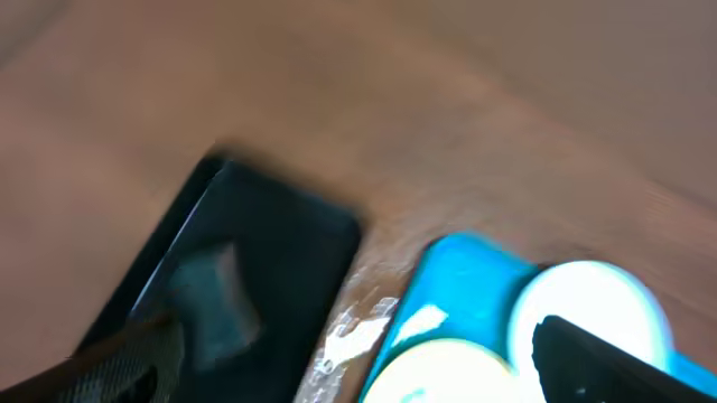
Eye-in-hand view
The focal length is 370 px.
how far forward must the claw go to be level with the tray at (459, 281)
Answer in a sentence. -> Moving straight along its axis, the tool tip reaches the level of the tray at (459, 281) after 26.3 cm.
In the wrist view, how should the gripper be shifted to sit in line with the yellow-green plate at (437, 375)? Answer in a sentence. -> Along its own axes, the gripper should go toward the yellow-green plate at (437, 375) by 8.2 cm to the right and 25.8 cm down.
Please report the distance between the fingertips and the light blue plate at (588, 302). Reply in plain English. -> Distance from the fingertips to the light blue plate at (588, 302): 43.8 cm.
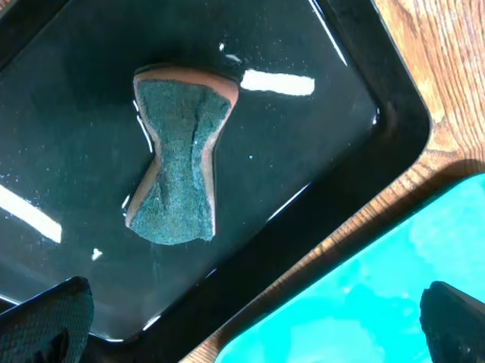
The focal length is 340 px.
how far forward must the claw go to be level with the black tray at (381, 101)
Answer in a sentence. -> Moving straight along its axis, the tool tip reaches the level of the black tray at (381, 101) after 14.5 cm.
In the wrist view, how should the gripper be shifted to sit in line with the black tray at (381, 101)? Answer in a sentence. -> Along its own axes, the gripper should go toward the black tray at (381, 101) by 8.0 cm to the right and 1.9 cm up.
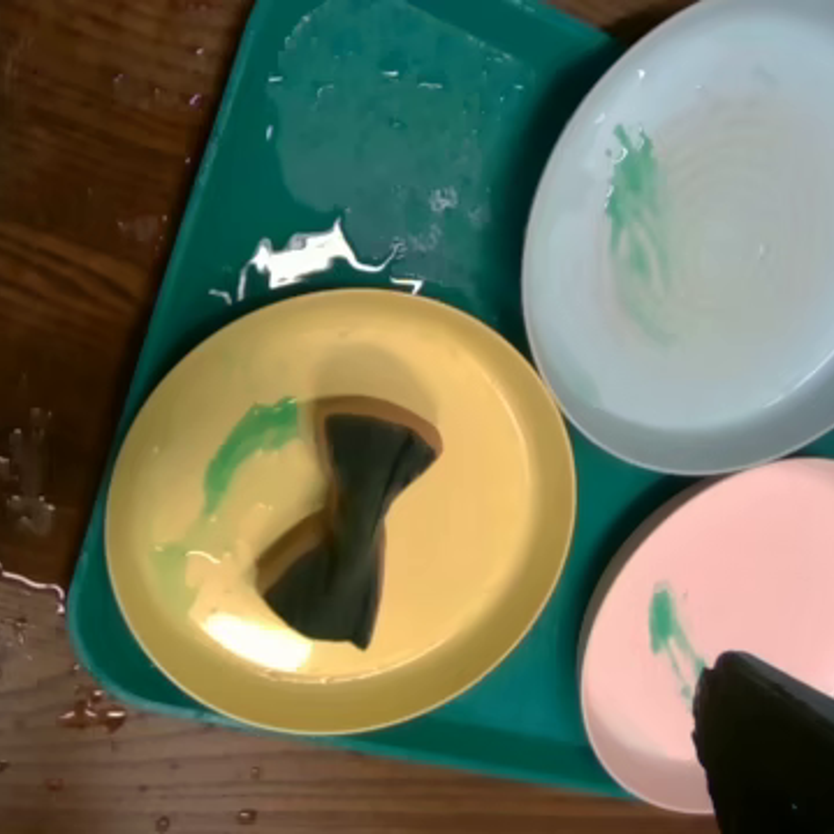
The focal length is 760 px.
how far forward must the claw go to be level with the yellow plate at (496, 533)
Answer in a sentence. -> Moving straight along its axis, the tool tip reaches the level of the yellow plate at (496, 533) after 20.0 cm.
